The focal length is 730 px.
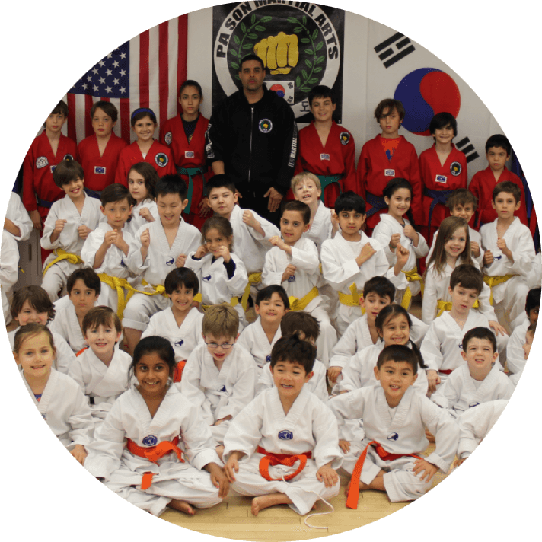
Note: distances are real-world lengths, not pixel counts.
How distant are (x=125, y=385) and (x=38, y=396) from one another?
22.1 inches

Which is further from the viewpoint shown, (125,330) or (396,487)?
(125,330)

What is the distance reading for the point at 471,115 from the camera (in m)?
6.19

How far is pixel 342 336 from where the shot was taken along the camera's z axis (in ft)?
17.1

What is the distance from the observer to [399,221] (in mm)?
6020

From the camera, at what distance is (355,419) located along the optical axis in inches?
183

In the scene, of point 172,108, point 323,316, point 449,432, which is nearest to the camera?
point 449,432

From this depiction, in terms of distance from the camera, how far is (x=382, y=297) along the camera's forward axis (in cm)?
511

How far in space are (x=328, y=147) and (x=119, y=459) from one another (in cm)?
330

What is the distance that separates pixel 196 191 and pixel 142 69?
115 cm

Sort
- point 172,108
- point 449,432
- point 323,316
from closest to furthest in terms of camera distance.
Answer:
point 449,432
point 323,316
point 172,108

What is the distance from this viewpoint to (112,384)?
4.80 m

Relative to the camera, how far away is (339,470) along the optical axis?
458 centimetres

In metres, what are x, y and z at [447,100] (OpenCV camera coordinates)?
(1.50, -1.44, 6.15)

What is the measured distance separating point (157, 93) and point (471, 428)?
12.8 ft

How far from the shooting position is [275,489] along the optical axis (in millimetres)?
4266

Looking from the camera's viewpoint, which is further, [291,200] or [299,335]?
[291,200]

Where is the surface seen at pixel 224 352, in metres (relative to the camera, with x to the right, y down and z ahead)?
(-0.31, 0.54, 4.82)

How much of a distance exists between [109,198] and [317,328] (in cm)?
204

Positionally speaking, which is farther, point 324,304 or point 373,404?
point 324,304

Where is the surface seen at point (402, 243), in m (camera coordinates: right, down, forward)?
(1.07, -0.23, 5.93)

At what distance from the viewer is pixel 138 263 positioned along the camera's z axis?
18.5 ft

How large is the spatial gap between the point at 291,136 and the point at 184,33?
1248 mm
